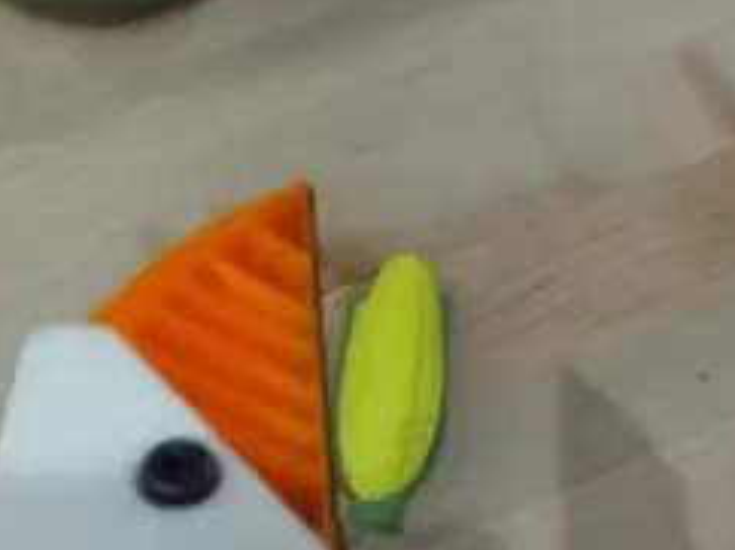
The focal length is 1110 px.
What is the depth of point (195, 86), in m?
0.44
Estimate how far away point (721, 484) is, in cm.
39.0
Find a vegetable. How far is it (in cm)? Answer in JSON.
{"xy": [393, 387], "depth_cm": 36.6}
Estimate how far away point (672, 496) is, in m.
0.39
